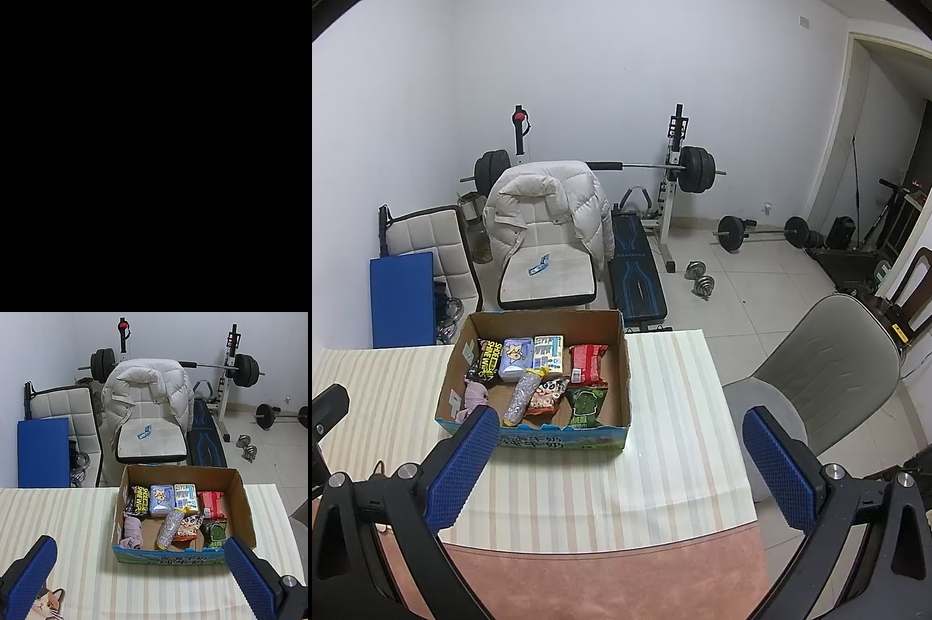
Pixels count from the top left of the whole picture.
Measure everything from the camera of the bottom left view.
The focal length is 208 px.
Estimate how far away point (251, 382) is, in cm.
155.6
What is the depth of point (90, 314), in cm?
147.0
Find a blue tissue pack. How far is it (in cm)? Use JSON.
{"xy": [162, 501], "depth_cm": 59.7}
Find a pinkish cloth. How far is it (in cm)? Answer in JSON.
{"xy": [132, 533], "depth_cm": 51.8}
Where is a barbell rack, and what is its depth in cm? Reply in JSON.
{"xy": [231, 362], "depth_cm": 159.6}
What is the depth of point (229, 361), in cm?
159.6
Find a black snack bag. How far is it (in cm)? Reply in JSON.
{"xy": [140, 505], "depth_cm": 58.2}
